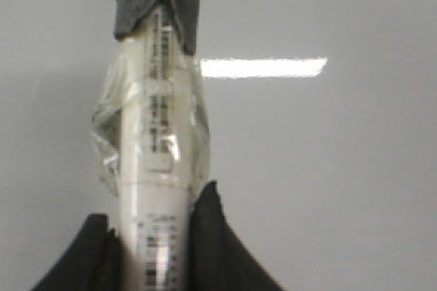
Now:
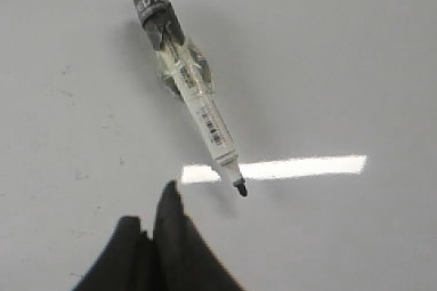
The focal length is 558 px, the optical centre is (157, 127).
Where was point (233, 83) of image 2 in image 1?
hidden
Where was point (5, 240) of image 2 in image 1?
out of view
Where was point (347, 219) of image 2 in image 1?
out of view
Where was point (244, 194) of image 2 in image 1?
out of view
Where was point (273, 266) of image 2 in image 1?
out of view
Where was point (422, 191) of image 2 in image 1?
out of view
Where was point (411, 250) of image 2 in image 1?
out of view
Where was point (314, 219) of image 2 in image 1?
out of view
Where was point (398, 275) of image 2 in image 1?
out of view
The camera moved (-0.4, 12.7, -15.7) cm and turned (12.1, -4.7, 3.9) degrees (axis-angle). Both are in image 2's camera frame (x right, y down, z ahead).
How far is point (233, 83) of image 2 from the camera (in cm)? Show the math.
Match in image 1: hidden, so can't triangulate
Depth ~ 34.6 cm
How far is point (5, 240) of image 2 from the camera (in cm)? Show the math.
Match in image 1: out of view, so can't triangulate
Depth ~ 33.1 cm
